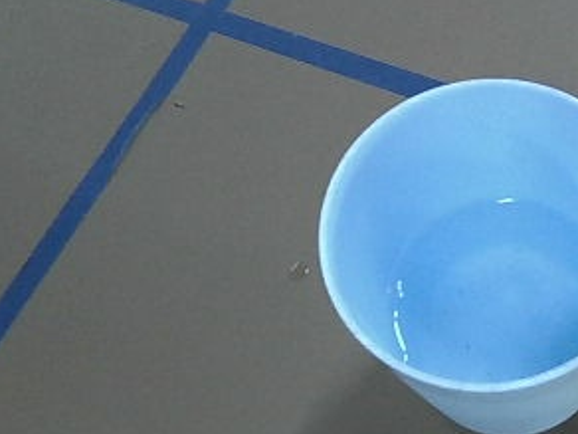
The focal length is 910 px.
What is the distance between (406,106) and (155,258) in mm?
131

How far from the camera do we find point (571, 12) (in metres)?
0.312

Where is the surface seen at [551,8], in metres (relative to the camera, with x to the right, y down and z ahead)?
(0.093, -0.074, 0.315)

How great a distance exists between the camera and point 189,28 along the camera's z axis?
358 mm

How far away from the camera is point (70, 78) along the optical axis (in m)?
0.363

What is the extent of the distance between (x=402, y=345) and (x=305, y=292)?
0.156ft

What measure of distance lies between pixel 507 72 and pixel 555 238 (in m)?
0.079

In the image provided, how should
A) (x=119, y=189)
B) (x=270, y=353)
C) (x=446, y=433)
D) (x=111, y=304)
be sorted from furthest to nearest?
(x=119, y=189) → (x=111, y=304) → (x=270, y=353) → (x=446, y=433)

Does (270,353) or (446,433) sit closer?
(446,433)

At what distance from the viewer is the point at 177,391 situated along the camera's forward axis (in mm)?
291

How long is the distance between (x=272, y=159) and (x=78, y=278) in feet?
0.250

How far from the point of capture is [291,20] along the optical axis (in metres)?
0.346

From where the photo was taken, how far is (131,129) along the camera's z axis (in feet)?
1.126

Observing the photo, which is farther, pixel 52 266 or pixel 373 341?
pixel 52 266

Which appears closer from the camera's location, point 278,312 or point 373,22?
point 278,312

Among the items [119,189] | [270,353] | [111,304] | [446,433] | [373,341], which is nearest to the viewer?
[373,341]

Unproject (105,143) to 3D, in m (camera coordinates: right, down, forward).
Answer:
(-0.065, -0.027, 0.344)

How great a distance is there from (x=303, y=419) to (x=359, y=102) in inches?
4.41

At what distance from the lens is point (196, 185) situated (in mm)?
324

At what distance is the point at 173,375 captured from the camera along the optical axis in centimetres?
29.4

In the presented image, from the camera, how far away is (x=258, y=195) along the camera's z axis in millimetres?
315

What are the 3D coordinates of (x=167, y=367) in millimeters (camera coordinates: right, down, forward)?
(-38, 47, 296)

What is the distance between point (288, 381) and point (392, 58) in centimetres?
12.1
